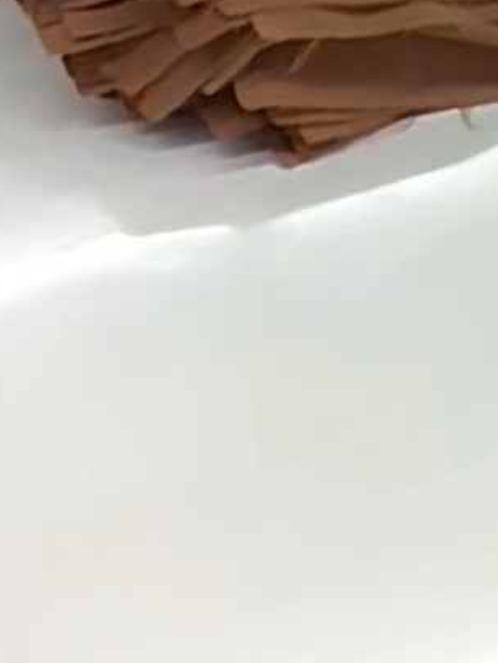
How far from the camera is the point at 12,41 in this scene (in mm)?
463

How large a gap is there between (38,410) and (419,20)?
229mm

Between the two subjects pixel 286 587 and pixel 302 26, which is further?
pixel 286 587

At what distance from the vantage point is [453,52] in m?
0.45

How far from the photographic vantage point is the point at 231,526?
1.739 feet

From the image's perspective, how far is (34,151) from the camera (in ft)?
1.44

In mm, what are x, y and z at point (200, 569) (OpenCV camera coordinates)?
(-23, 110, 538)

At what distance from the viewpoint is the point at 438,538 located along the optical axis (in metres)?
0.53

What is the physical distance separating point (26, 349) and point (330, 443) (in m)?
0.14

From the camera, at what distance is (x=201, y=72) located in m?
0.42

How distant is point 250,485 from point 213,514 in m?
0.02

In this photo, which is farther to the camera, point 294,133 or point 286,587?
point 286,587

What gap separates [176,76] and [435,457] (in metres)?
0.21

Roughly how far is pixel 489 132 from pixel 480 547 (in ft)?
0.63

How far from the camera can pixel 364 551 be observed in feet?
1.76

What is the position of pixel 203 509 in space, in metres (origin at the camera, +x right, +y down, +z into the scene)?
(-0.021, 0.081, 0.526)

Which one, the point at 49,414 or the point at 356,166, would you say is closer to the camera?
the point at 356,166

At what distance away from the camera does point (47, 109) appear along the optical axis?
0.43 meters

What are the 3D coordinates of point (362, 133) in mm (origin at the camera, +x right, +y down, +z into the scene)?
(45, -78, 445)

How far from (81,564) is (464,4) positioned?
0.30 meters

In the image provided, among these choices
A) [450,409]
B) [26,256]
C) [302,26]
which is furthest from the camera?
[450,409]

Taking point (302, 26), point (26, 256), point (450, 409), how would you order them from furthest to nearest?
point (450, 409), point (26, 256), point (302, 26)

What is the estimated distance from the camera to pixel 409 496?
52.4cm
